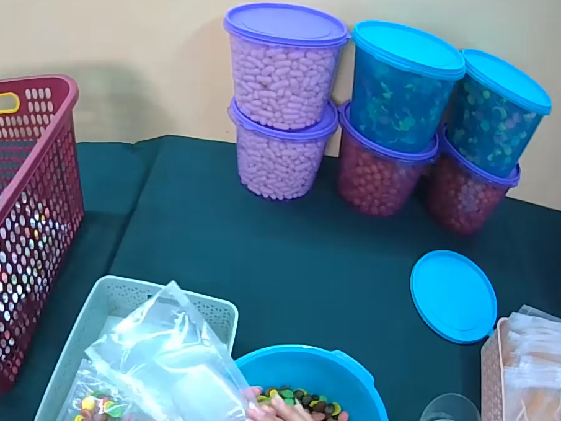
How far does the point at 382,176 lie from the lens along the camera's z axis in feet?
2.386

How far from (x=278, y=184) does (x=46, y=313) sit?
509mm

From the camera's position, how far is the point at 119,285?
547 mm

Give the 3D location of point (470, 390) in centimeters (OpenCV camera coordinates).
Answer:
(35.9, 29.0, 56.1)

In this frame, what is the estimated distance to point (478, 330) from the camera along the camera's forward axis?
25.29 inches

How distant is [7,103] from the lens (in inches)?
23.36

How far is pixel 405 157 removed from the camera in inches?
27.53

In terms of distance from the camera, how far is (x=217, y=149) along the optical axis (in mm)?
876

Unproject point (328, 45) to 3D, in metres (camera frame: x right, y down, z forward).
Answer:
(0.091, -0.266, 0.578)

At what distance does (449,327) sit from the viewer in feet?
2.095

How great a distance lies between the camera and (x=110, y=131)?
909mm

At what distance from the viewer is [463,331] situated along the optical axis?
636 mm

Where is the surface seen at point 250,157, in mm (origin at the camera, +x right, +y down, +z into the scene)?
(-56, -104, 743)

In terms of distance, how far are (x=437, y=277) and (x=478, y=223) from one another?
18.1 centimetres
